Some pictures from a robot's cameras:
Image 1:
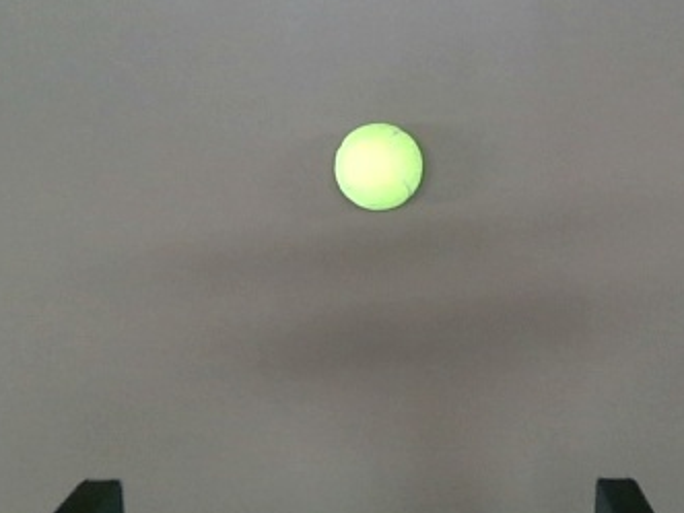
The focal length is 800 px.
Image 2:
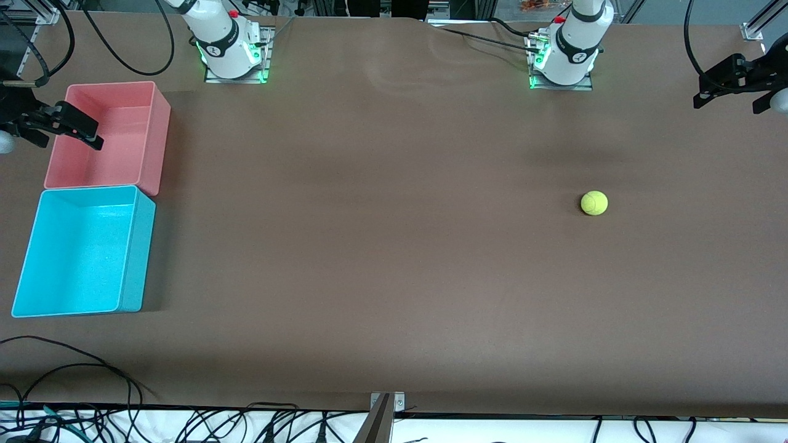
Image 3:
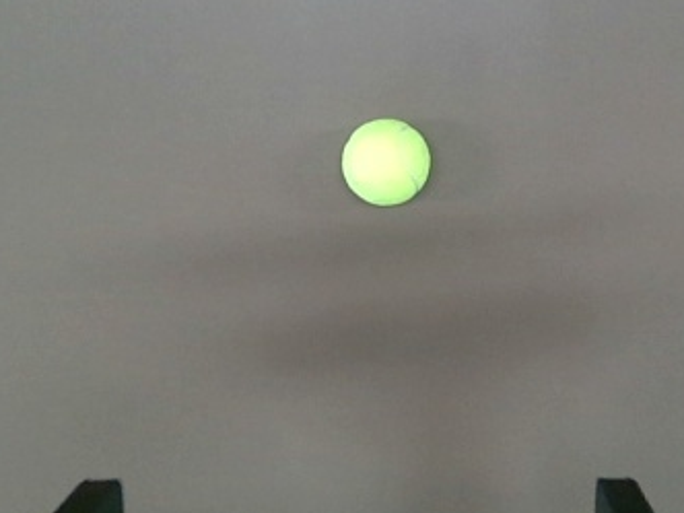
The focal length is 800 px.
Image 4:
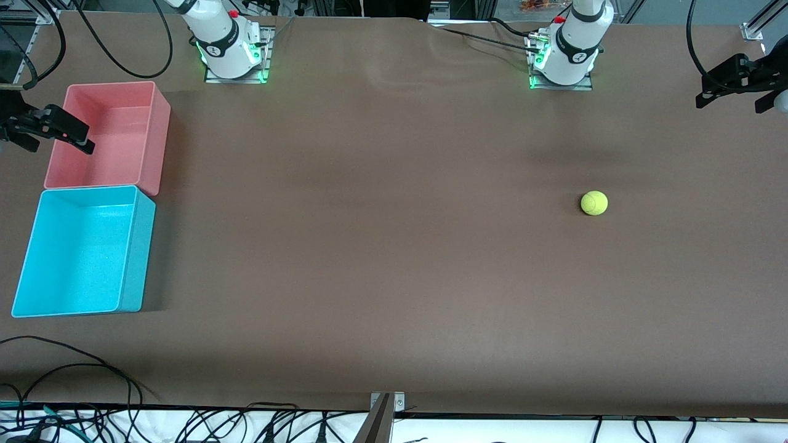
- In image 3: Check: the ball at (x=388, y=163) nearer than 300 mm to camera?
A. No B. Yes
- A.
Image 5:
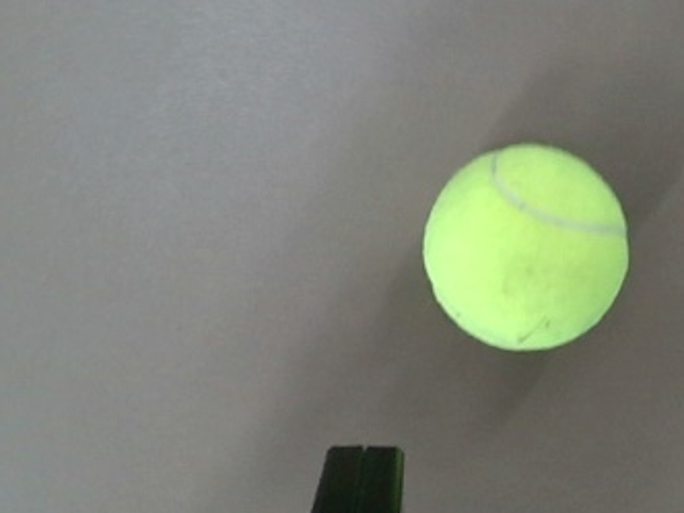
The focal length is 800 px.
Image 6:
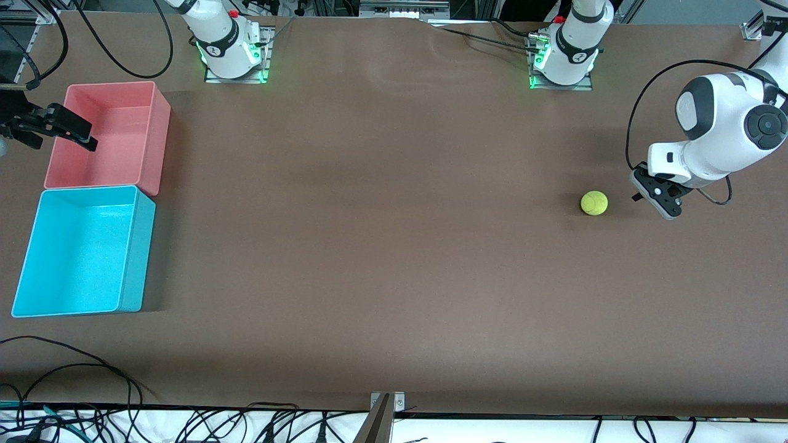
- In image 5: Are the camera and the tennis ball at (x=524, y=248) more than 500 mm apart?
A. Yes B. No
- B.
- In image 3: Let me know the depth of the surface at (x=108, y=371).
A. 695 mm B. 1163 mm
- A.
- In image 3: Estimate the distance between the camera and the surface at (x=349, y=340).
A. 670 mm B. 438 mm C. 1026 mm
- A.
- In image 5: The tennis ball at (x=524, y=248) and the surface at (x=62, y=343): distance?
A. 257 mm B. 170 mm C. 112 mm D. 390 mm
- B.
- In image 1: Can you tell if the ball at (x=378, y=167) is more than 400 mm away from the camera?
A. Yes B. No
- A.
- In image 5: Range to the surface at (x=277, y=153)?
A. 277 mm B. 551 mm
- A.
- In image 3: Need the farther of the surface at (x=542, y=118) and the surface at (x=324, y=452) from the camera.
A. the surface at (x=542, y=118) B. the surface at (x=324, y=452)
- B.
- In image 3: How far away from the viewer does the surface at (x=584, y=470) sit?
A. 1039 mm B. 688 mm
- B.
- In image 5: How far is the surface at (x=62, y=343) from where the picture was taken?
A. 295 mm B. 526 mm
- A.
